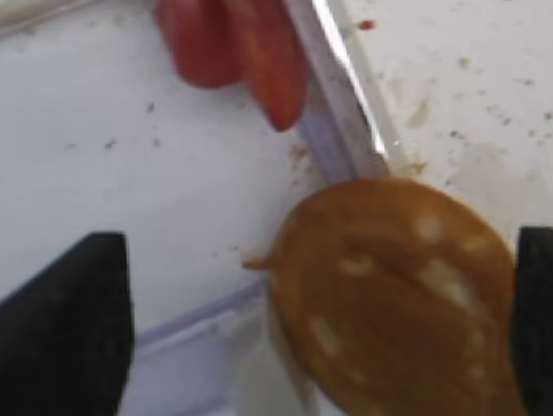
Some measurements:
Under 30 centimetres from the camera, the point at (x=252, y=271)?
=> Yes.
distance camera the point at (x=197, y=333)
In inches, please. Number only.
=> 10.3
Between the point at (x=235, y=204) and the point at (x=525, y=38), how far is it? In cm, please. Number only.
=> 10.8
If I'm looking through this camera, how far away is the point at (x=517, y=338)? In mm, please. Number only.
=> 120
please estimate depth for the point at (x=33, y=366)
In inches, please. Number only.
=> 3.5
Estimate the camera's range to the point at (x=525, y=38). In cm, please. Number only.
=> 23.9
